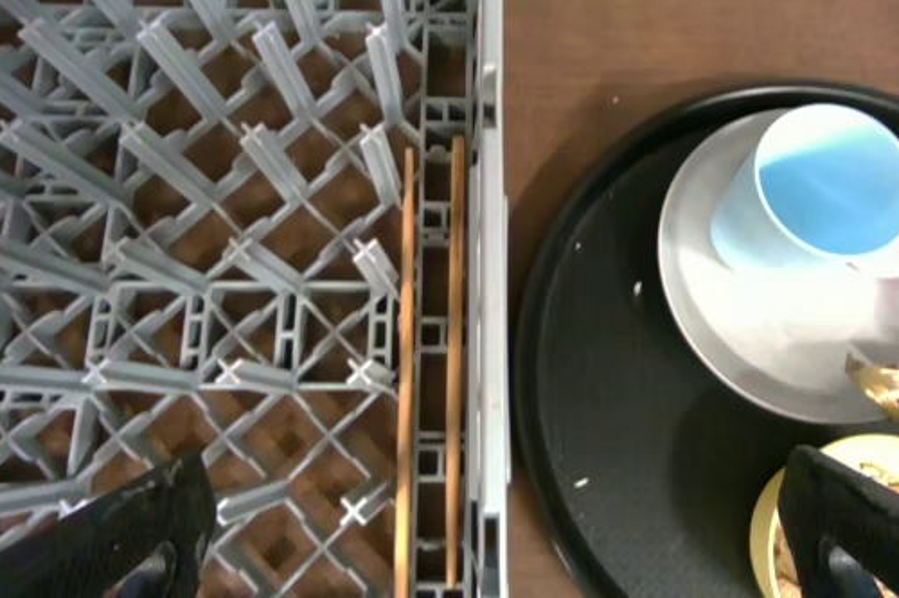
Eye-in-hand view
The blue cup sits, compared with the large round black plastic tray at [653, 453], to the right in the photo.
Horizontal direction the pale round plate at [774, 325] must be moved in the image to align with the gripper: left.
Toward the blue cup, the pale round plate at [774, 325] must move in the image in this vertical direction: up.
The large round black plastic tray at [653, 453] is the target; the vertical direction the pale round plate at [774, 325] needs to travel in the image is down.
